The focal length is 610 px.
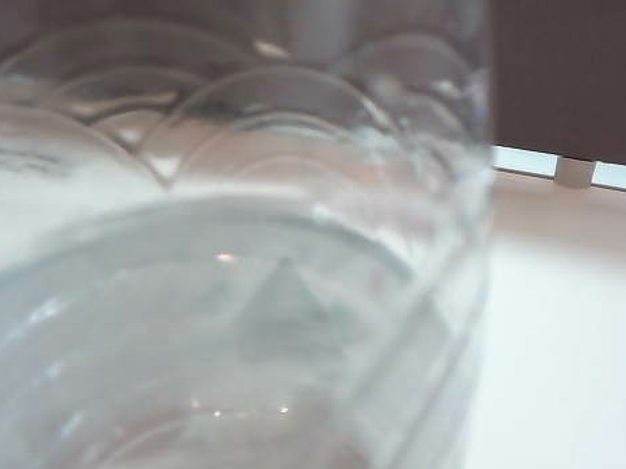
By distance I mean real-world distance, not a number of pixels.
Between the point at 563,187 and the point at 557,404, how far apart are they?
0.711 ft

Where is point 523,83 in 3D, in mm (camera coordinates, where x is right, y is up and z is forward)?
(135, 97, 397)

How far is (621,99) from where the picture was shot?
37.9 centimetres

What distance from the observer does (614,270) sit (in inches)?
12.96

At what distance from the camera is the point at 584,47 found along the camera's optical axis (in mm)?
372

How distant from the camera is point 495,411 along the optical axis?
238 mm

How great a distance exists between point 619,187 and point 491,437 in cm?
26.2

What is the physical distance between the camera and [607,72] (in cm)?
37.4

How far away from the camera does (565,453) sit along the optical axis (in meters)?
0.22

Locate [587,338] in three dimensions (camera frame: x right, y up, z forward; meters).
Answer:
(0.120, -0.045, 0.279)

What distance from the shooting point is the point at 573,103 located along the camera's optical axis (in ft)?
1.28

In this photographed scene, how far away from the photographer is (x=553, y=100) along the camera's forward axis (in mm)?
396

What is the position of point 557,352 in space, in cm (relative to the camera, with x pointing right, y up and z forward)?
(10.3, -4.9, 26.9)

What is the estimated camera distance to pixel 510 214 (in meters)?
0.38
